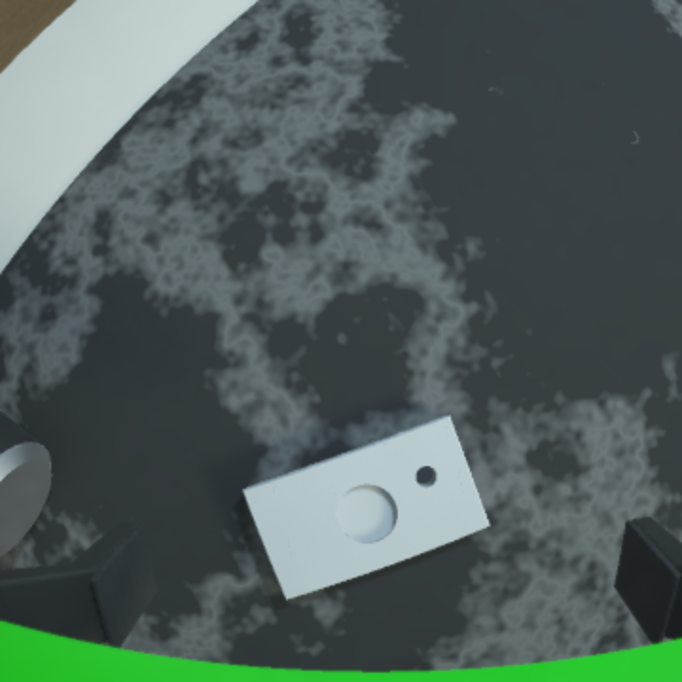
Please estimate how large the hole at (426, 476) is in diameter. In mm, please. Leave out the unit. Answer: 7
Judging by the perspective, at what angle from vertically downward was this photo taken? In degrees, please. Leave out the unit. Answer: 8
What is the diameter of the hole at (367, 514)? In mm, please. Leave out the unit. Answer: 20
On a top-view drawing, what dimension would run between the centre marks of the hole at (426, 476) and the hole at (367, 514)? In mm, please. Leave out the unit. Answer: 23
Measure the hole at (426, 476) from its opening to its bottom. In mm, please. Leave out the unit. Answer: 11
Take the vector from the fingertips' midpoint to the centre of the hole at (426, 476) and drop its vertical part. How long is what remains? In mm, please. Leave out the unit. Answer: 21
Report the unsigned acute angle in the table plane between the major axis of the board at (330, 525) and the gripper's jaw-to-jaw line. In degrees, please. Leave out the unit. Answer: 20
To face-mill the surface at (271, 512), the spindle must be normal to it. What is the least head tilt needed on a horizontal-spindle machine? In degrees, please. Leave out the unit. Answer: 90
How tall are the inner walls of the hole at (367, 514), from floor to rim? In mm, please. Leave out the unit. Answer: 3
